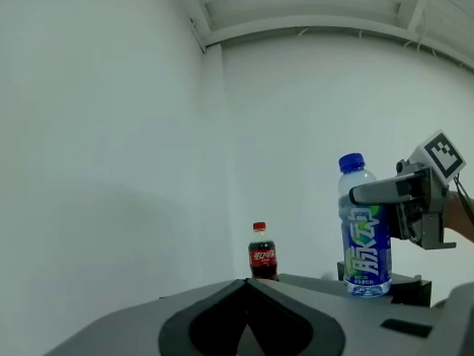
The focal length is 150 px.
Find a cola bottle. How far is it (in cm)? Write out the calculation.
Pixel: (262, 254)
Edge pixels: (248, 250), (275, 250)
Apparent size = 275 − 248 = 27 px
True size ≈ 5.9 cm
Distance = focal length × true size ÷ apparent size = 150 × 5.9 ÷ 27 = 32.8 cm
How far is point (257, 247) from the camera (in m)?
0.317
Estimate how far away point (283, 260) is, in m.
0.595
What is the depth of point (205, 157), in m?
0.719
